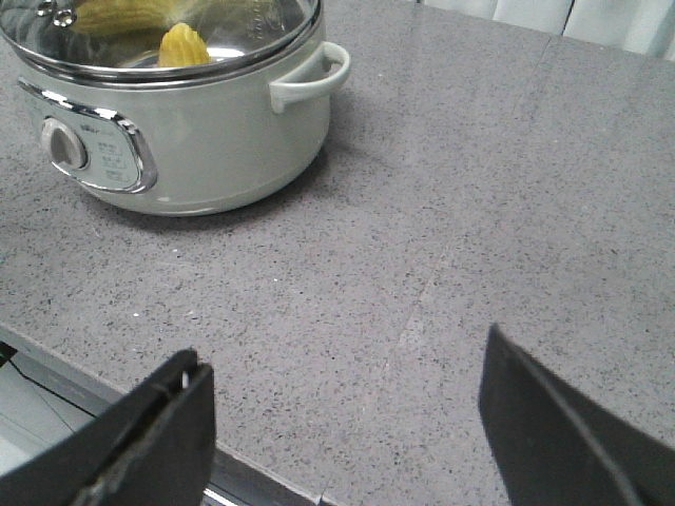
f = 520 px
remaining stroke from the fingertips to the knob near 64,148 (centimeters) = 26.9
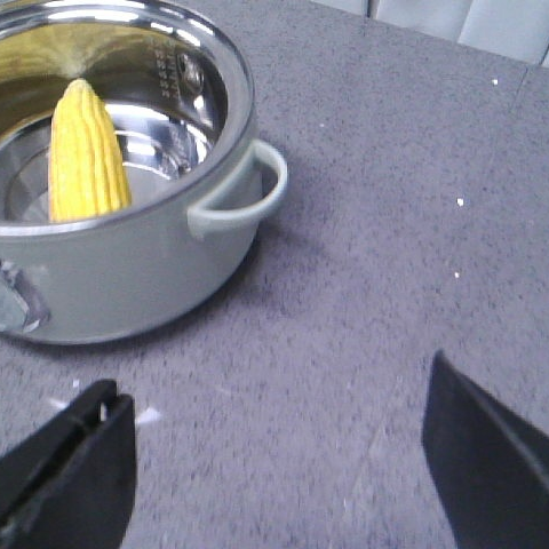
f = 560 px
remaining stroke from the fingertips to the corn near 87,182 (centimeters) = 25.6
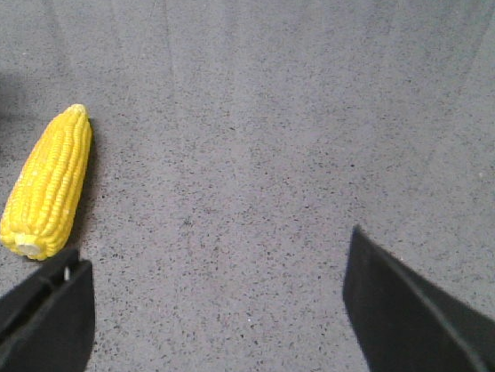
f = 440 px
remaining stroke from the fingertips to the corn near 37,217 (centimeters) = 18.6
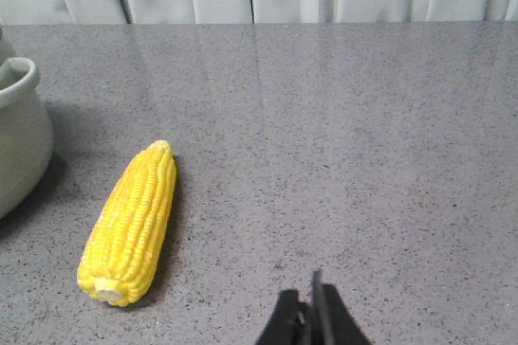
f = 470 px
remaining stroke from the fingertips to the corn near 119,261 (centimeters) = 18.6
